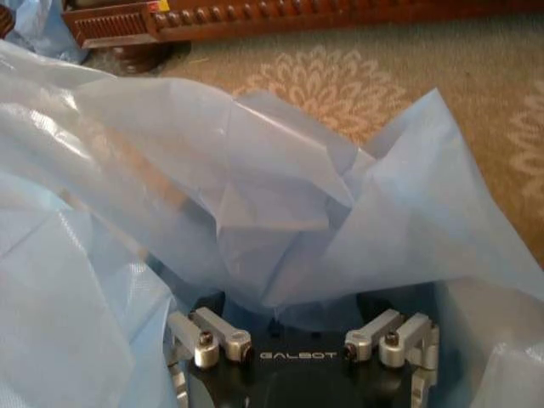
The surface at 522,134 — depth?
Around 50.5 cm
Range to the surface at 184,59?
Around 82.6 cm
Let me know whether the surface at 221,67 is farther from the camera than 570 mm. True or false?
True
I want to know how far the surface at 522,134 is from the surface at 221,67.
Around 68.7 cm
